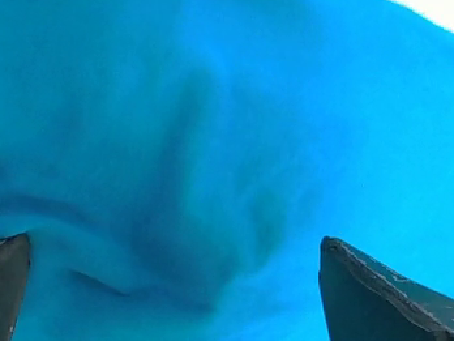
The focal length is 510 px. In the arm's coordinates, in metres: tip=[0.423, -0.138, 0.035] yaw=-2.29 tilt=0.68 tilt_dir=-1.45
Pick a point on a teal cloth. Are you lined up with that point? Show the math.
Teal cloth: at (78, 58)
Going straight down, the gripper lands at: (151, 225)
Error right in the picture ≈ -0.018 m
Error up in the picture ≈ 0.053 m
Picture right, in the arm's axes = (cos(yaw), sin(yaw)) = (cos(-2.29), sin(-2.29)) = (-0.659, -0.752)
Picture up, in the arm's axes = (-sin(yaw), cos(yaw)) = (0.752, -0.659)
Move = error right * picture right + error up * picture up = -0.018 * (-0.659, -0.752) + 0.053 * (0.752, -0.659) = (0.052, -0.021) m
Target = tip + move = (0.423, -0.138) + (0.052, -0.021) = (0.475, -0.159) m
Length of the move = sqrt(0.052^2 + (-0.021)^2) = 0.056 m
Lined up (within 0.02 m)? 0.056 >= 0.02, so no
